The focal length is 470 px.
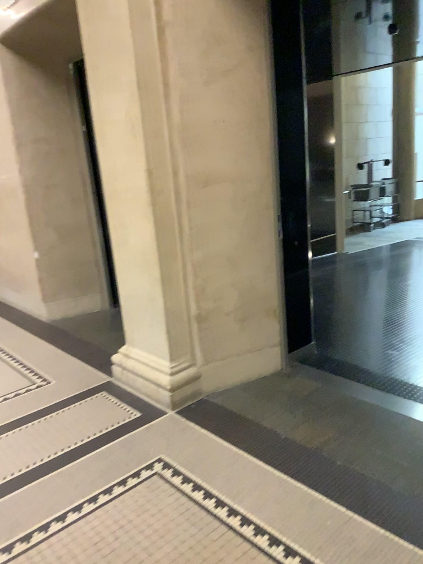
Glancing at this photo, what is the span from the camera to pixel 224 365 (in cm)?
317

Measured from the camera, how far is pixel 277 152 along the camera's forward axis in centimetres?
304

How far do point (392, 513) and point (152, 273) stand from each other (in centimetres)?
183

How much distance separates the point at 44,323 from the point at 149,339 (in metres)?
2.09

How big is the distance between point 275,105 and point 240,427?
197cm

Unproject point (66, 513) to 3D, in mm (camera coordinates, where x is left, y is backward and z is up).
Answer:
(655, -2137, -1078)

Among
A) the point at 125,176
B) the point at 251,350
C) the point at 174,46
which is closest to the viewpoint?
the point at 174,46

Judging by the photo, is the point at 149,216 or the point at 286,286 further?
the point at 286,286

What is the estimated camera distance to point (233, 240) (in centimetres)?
302

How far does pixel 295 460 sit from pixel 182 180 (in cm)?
168

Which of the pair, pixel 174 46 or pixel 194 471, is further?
pixel 174 46

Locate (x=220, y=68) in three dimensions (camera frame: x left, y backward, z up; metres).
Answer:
(-0.06, -2.76, 1.22)

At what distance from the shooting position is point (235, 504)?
2094 millimetres

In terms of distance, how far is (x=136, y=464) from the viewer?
2432 mm

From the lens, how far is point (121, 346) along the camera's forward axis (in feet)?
13.0

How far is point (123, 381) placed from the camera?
3387 millimetres

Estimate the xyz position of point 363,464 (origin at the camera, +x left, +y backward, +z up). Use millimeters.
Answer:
(-742, -2283, -916)

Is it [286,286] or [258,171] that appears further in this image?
[286,286]

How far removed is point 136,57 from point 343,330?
246cm

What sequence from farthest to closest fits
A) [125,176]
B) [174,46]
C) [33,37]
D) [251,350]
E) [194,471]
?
[33,37] → [251,350] → [125,176] → [174,46] → [194,471]

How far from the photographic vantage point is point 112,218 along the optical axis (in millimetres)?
3240

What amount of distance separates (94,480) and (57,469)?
0.25 m

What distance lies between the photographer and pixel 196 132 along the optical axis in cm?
279
